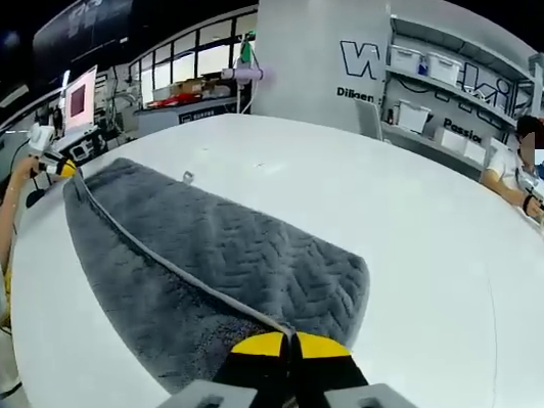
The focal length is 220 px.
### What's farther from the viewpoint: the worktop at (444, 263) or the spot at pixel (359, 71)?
the spot at pixel (359, 71)

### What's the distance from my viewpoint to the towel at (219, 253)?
23.1 cm

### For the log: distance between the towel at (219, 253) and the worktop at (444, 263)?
30.3 cm

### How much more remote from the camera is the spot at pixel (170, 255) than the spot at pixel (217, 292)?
4.5 cm

